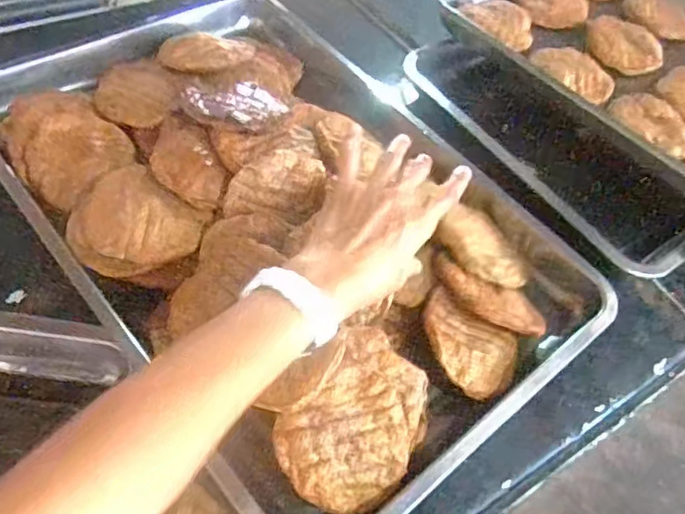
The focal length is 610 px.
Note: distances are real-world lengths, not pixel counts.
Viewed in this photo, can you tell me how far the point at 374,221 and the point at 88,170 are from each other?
33.9cm

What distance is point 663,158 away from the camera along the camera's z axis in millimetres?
655

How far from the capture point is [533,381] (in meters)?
0.50

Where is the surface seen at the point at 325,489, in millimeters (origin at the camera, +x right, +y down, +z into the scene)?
(-13, 169, 436)

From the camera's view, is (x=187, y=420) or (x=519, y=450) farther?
(x=519, y=450)

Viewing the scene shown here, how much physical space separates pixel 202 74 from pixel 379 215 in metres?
0.37

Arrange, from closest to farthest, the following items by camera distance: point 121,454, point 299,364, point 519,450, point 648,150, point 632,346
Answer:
point 121,454 → point 299,364 → point 519,450 → point 632,346 → point 648,150

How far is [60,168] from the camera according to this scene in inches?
23.12

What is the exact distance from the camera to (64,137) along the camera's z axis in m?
0.59

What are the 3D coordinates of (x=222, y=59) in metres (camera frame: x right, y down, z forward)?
(-0.131, -0.213, 0.669)

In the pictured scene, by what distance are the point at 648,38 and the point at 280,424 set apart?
0.70 m

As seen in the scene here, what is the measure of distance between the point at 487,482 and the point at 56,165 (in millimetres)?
489

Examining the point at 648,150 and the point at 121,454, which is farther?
the point at 648,150

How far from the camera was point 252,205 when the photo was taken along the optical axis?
540 mm

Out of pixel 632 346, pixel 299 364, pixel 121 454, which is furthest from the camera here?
pixel 632 346

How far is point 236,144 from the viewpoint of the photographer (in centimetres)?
57.3

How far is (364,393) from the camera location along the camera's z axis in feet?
1.50

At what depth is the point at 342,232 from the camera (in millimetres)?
390

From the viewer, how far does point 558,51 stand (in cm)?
75.9

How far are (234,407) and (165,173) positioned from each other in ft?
1.01

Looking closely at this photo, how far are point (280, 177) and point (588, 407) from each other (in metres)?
0.35

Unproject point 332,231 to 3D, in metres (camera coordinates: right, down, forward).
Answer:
(-0.006, -0.016, 0.391)

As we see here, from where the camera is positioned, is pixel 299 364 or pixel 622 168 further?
pixel 622 168
